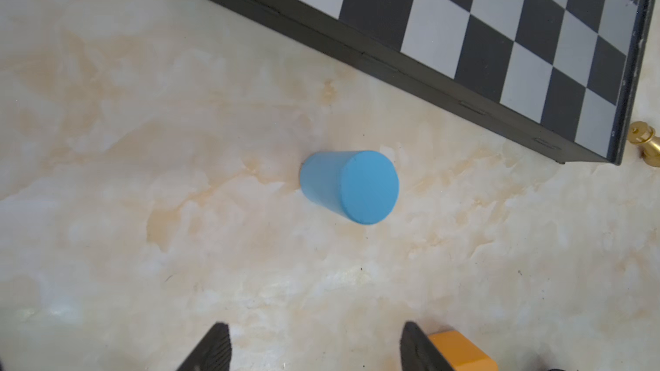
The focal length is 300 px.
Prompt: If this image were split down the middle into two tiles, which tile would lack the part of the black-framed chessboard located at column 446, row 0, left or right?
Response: Left.

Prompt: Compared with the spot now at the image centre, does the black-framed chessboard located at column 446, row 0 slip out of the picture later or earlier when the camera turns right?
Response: Later.

